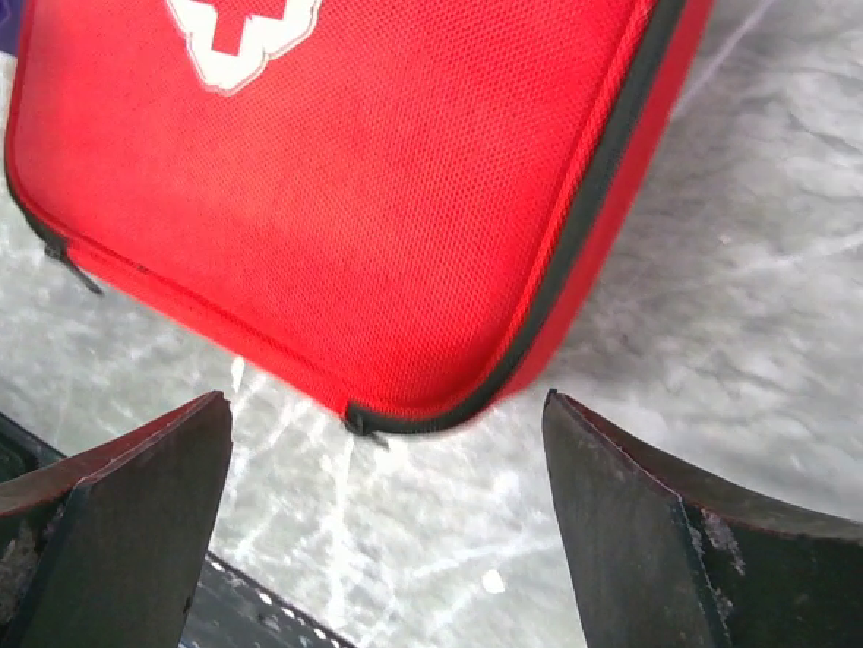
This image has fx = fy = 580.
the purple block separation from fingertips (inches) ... 14.5
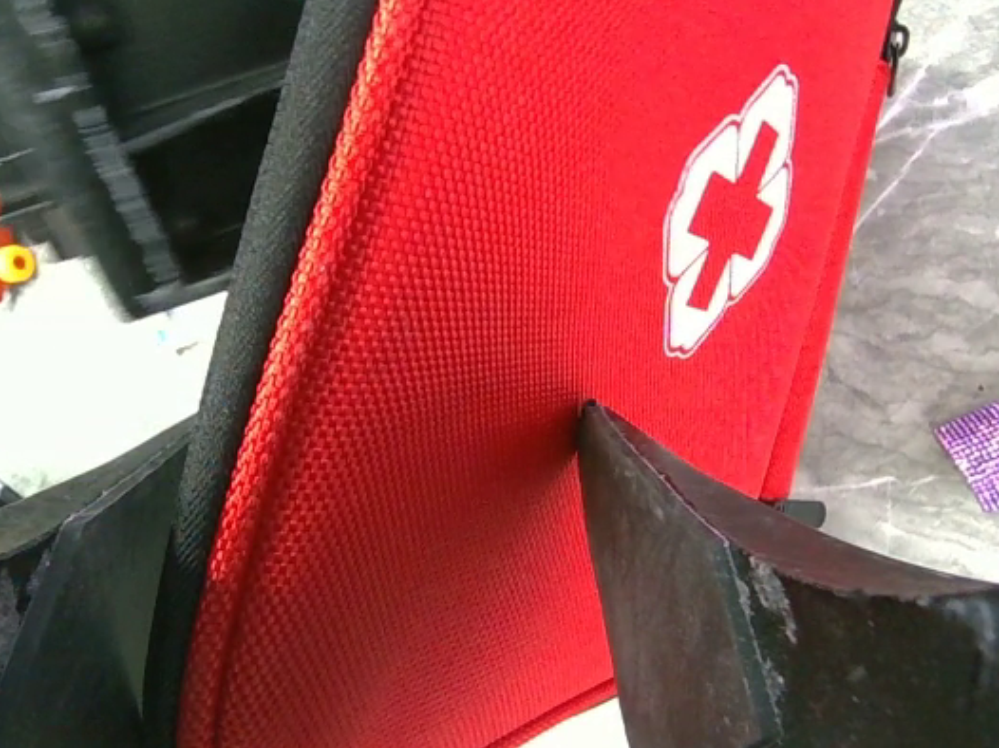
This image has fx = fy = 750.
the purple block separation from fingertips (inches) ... 9.9
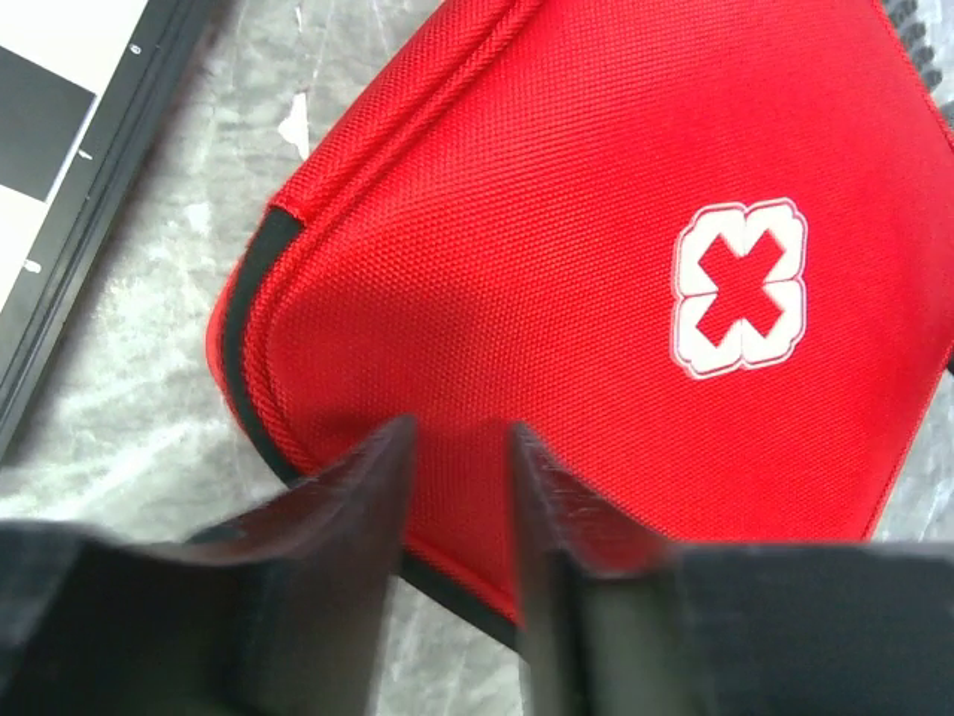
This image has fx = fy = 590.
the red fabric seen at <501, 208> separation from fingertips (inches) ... 2.4
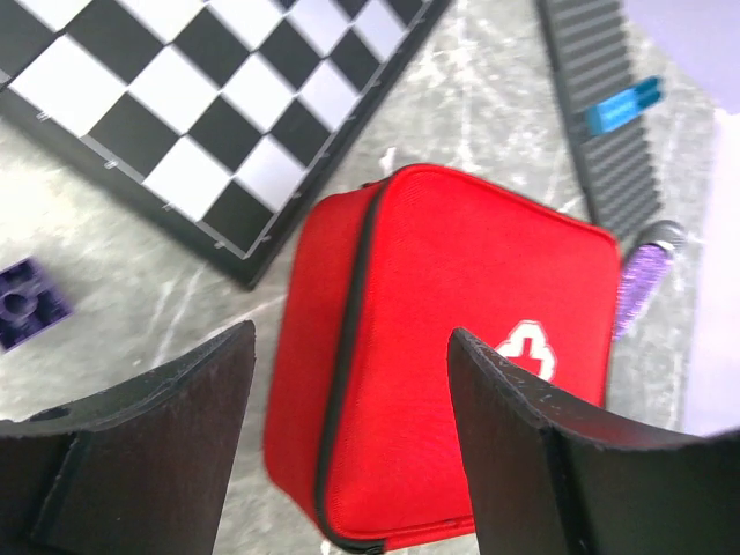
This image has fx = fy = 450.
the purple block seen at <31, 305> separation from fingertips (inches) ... 6.3
